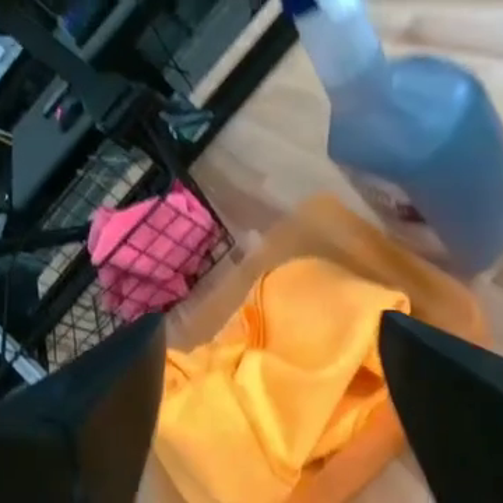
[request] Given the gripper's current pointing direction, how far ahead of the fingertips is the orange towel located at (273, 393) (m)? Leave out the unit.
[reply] 0.133
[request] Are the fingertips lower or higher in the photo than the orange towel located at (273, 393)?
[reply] higher
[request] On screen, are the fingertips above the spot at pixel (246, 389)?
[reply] yes
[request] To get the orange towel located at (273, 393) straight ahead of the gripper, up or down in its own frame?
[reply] down
